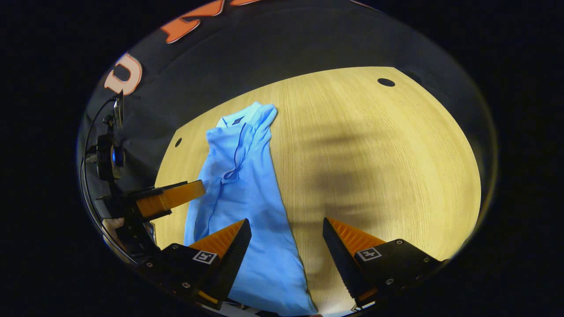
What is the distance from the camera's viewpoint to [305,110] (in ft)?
1.056

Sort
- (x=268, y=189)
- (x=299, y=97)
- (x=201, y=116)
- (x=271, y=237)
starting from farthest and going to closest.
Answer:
1. (x=201, y=116)
2. (x=299, y=97)
3. (x=268, y=189)
4. (x=271, y=237)

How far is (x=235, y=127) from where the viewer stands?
34.9cm

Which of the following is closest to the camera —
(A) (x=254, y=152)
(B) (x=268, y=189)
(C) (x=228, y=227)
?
(C) (x=228, y=227)

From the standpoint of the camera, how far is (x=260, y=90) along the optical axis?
1.586 ft

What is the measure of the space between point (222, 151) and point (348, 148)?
275 millimetres

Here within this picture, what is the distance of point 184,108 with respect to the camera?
52.0 cm

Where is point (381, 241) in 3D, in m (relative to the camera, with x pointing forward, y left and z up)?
(0.073, -0.078, -0.072)

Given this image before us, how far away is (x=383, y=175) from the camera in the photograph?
0.181 metres

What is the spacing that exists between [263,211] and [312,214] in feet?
0.262

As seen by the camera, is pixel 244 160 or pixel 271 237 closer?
pixel 271 237

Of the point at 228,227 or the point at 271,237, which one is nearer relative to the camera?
the point at 228,227

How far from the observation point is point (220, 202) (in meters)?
0.260

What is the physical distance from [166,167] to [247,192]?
1.745 ft

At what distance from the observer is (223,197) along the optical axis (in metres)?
0.265

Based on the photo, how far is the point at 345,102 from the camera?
0.290 m

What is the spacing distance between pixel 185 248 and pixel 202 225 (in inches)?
8.53

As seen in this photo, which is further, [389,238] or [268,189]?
[268,189]

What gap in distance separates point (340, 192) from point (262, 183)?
13.4 centimetres

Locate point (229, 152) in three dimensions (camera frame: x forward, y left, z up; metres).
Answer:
(0.306, 0.122, 0.023)

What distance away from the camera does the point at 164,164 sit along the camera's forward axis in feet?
1.683

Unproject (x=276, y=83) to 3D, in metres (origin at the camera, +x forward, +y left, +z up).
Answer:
(0.463, 0.024, 0.339)

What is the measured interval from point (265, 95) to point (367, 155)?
15.78 inches
